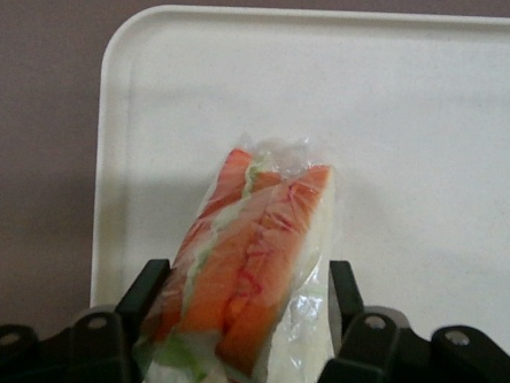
<question>How far forward, along the gripper's axis, is the tray seen at (465, 120) from the tips of the jaws?</question>
<answer>~6.7cm</answer>
<question>Figure out whether the tray seen at (465, 120) lies left or right of the hand.</question>
<answer>right</answer>
<question>What is the Euclidean distance from the gripper fingertips to the sandwich seen at (260, 247)?</question>
<answer>~2.2cm</answer>
<question>Does pointing the jaws straight at the tray seen at (465, 120) require an upward or a downward shift in the gripper camera image?</question>
<answer>up</answer>
